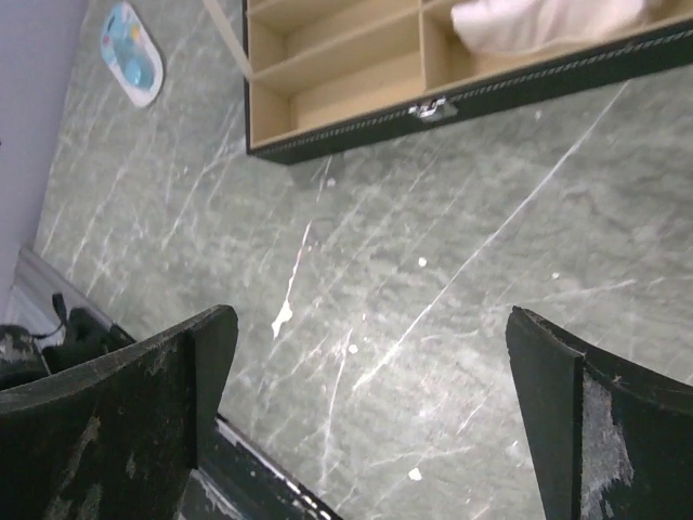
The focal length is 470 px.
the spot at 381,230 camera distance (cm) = 38
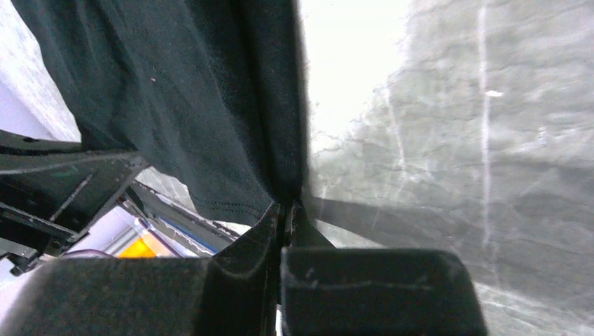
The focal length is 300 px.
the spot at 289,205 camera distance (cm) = 13
